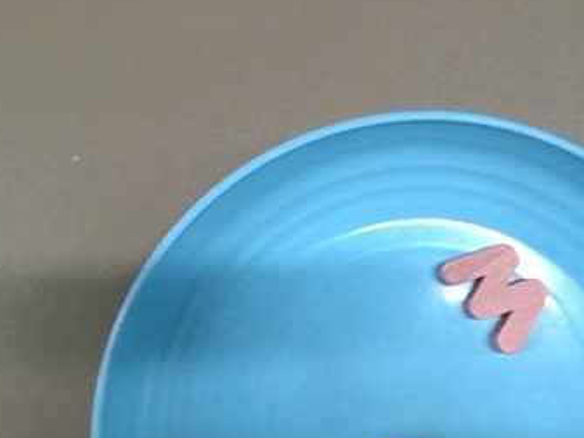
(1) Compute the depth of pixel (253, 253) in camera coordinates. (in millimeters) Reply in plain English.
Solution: Relative to the camera, pixel (253, 253) sits at a depth of 211 millimeters.
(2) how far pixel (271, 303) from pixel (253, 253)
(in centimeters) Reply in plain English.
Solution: Pixel (271, 303) and pixel (253, 253) sit about 1.7 centimeters from each other.
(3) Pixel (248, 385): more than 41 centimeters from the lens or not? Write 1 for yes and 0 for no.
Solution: 0
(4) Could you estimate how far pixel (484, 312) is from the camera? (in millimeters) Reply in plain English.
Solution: Seen from the camera, pixel (484, 312) lies at a depth of 202 millimeters.
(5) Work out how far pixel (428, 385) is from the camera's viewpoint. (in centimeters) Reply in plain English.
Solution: Relative to the camera, pixel (428, 385) sits at a depth of 20.7 centimeters.
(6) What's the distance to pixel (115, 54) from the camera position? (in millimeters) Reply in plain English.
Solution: Seen from the camera, pixel (115, 54) lies at a depth of 233 millimeters.
